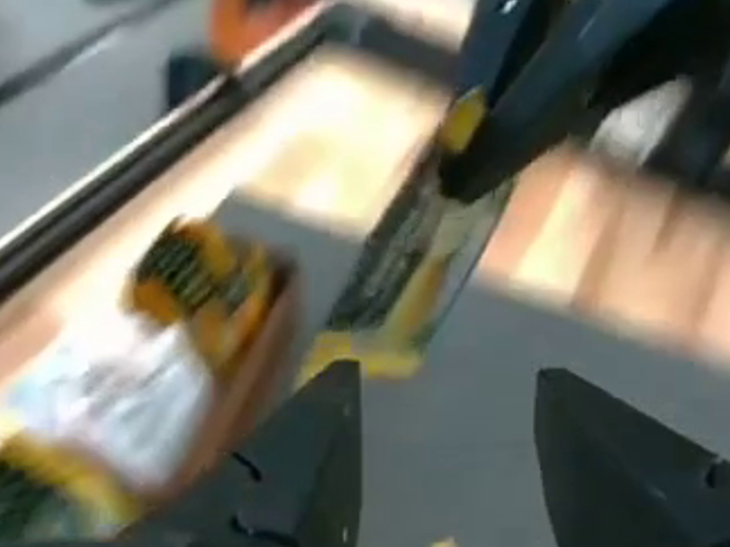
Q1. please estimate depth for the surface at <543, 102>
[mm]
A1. 154 mm.

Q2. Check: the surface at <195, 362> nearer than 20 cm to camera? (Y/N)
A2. N.

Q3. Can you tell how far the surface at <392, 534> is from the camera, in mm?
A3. 397 mm.

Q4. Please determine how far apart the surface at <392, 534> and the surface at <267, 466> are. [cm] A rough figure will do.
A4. 35 cm.

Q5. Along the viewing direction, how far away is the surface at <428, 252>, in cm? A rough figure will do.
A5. 17 cm.

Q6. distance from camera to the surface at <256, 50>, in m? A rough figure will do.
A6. 0.67 m.

